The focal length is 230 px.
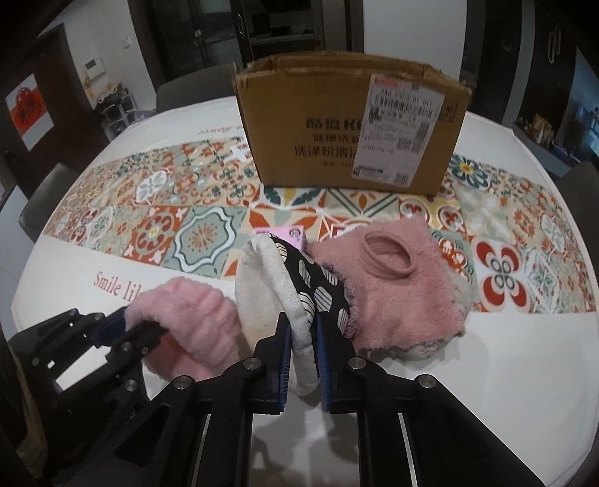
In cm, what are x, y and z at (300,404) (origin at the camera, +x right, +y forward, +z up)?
(-0.2, 15.9, -11.7)

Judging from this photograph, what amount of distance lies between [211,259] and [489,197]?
396 mm

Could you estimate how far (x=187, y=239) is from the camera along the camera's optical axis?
26.0 centimetres

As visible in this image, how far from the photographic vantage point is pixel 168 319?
0.368ft

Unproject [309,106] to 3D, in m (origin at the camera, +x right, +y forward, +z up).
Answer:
(0.006, 0.185, 0.143)

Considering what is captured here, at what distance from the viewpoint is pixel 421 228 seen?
206 millimetres

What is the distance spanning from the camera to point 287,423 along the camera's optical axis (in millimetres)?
150

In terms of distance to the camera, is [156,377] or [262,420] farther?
[156,377]

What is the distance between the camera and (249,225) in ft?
0.855

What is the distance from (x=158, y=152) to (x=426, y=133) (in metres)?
0.529

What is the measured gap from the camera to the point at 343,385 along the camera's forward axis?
70 millimetres

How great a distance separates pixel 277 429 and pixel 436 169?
0.306 metres

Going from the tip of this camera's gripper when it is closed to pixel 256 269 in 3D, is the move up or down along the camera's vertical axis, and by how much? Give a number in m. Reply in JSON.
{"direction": "up", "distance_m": 0.029}

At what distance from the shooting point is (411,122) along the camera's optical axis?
0.589ft

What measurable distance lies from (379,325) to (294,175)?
19.5 centimetres

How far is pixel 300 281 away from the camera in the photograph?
0.127 meters

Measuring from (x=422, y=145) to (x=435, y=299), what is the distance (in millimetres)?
157

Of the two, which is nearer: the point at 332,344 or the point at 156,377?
the point at 332,344

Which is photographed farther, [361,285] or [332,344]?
[361,285]

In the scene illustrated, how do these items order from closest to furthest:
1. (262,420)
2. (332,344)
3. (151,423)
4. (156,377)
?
1. (151,423)
2. (332,344)
3. (262,420)
4. (156,377)

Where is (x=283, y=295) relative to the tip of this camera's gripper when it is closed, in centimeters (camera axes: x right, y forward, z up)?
(-1.1, -1.6, 1.8)

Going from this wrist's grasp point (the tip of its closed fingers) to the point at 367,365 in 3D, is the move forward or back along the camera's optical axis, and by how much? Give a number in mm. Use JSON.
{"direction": "back", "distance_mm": 53}

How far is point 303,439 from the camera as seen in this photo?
0.466ft

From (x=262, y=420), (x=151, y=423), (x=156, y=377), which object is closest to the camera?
(x=151, y=423)

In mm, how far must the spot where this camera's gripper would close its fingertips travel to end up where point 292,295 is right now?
25

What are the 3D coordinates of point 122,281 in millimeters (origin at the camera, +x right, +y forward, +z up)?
(-240, 237, -32)

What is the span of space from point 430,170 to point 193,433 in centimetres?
29.7
